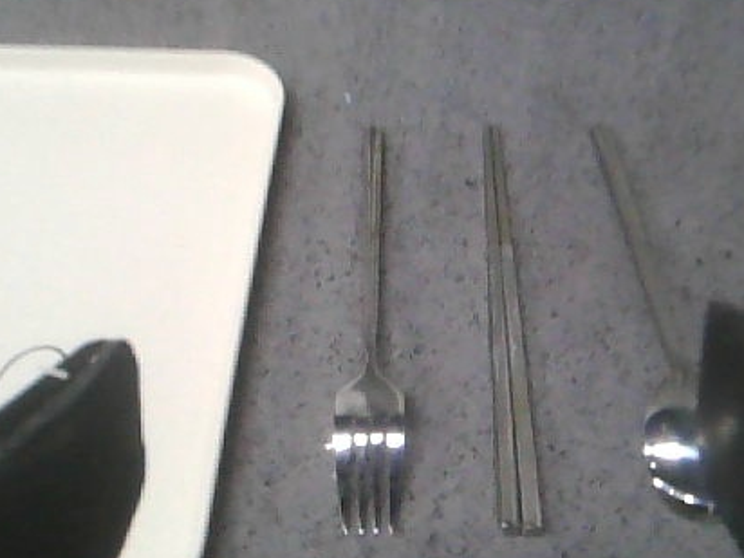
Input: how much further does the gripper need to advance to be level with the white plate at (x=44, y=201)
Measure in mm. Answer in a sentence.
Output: Along the gripper's pointing direction, the white plate at (x=44, y=201) lies ahead of the fingertips by 249 mm.
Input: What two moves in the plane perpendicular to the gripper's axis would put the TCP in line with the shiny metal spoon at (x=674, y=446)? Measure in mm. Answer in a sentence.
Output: Aligning the claw with the shiny metal spoon at (x=674, y=446) in the end effector's frame takes 87 mm to the right and 131 mm down.
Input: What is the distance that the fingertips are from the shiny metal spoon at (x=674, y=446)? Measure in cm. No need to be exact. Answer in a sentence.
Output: The gap from the gripper tips to the shiny metal spoon at (x=674, y=446) is around 22 cm.
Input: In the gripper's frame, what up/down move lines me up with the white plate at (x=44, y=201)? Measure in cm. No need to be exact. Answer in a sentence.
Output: In the end effector's frame, the vertical correction needed to align with the white plate at (x=44, y=201) is 8 cm down.
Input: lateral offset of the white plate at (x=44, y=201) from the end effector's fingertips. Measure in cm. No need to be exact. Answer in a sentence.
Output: Relative to the jaws, the side-to-side position of the white plate at (x=44, y=201) is 16 cm to the left.
